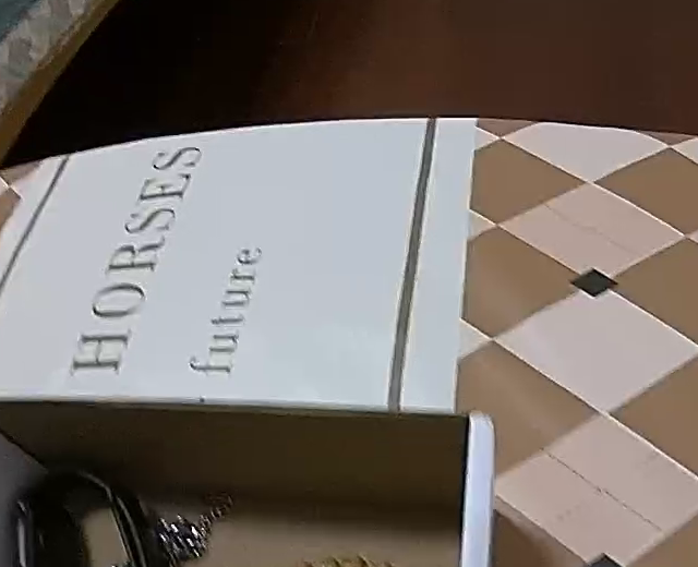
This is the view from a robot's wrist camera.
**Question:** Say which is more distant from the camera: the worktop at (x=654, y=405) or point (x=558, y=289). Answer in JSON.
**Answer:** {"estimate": "point (x=558, y=289)"}

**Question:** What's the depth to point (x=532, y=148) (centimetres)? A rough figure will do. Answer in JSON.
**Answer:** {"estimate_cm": 32}

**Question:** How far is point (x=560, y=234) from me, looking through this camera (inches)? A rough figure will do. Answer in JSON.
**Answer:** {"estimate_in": 11}

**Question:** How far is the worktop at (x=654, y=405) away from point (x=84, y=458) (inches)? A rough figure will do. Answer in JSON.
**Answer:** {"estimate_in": 8}

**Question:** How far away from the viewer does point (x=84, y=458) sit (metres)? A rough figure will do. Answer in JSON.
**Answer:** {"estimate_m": 0.23}

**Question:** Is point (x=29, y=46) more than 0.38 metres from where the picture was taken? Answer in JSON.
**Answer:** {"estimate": true}

